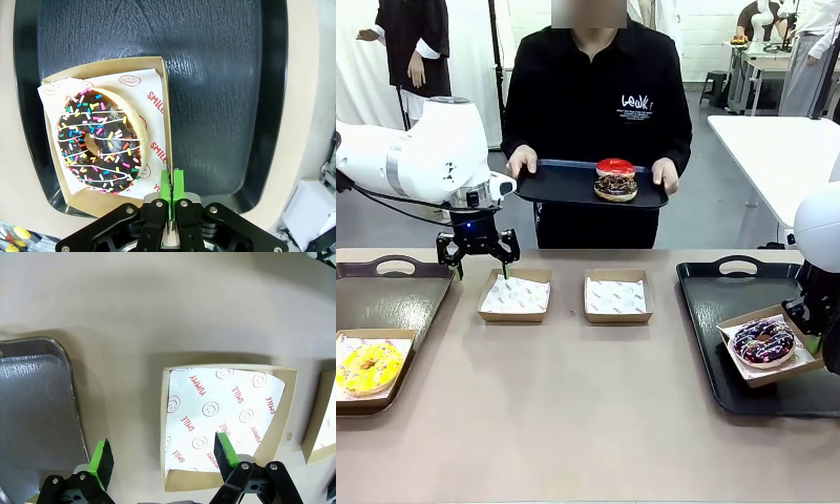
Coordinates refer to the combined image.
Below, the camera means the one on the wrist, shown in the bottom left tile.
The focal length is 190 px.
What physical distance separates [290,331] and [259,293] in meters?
0.055

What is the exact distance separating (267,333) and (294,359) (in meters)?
0.051

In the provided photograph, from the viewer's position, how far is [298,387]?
19.4 centimetres

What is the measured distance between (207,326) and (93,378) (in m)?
0.119

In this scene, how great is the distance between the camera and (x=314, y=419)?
8.00 inches

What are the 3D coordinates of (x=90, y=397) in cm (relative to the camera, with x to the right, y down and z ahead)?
(-7.8, 1.7, 18.1)

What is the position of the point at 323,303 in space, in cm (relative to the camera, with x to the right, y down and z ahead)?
(19.4, -9.6, 16.4)

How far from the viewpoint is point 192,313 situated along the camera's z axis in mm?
163

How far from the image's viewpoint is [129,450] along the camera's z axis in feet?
0.665

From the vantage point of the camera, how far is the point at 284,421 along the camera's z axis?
0.175 metres

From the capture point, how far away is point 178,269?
0.493 feet

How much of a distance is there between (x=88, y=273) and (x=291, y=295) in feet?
0.683

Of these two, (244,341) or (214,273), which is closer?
(214,273)

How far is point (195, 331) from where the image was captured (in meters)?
0.168

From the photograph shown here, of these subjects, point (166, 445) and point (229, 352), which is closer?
point (229, 352)

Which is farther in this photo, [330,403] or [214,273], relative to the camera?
[330,403]

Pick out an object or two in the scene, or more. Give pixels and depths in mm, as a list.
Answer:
- grey tray (37,409): 178 mm

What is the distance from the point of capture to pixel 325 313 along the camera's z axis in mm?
168
